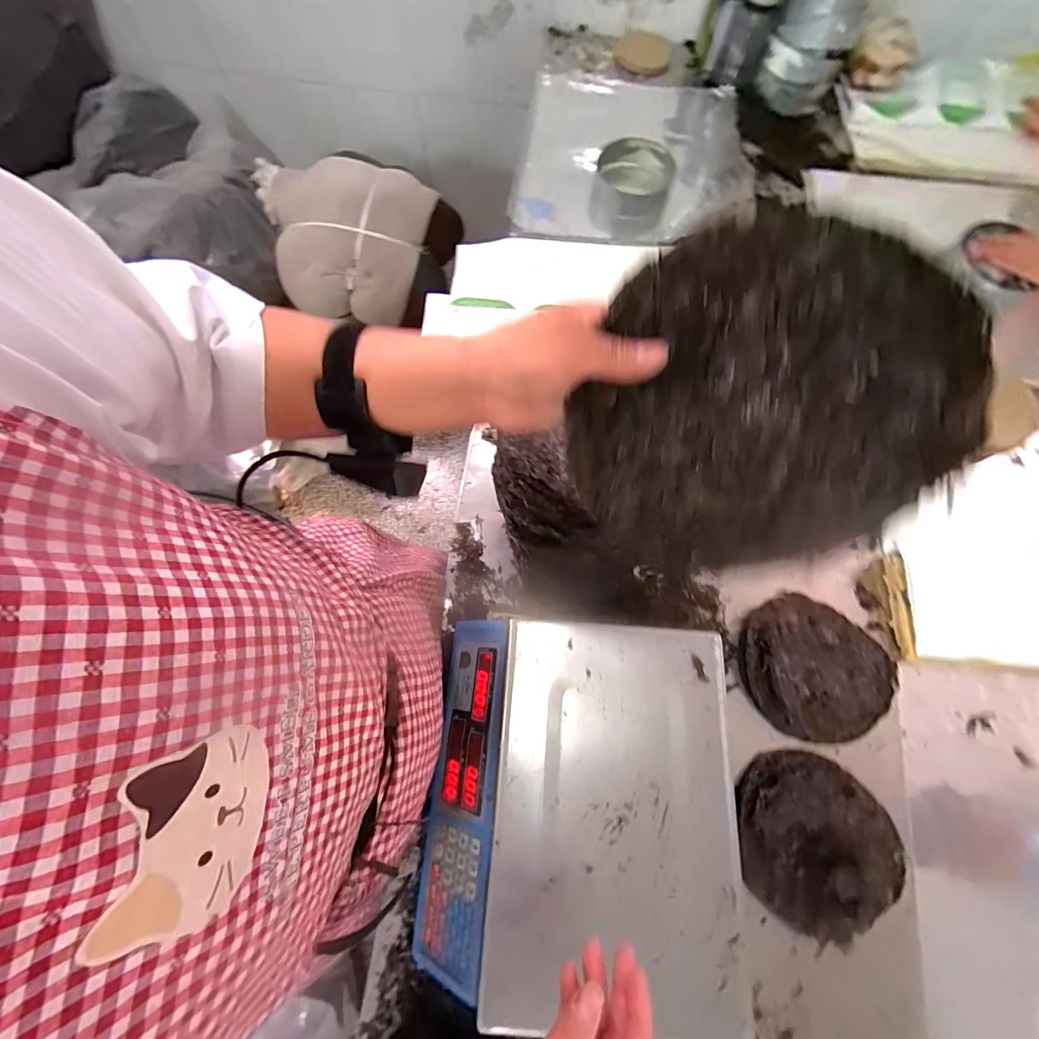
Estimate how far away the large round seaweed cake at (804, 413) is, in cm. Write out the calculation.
Edges: (568, 399), (990, 399)
Real span ≈ 23.3 cm
Span in pixels = 990 - 568 = 422 px
Focal length ≈ 440 px
Distance = focal length × real span / span in pixels = 440 × 23.3 / 422 = 24.3 cm
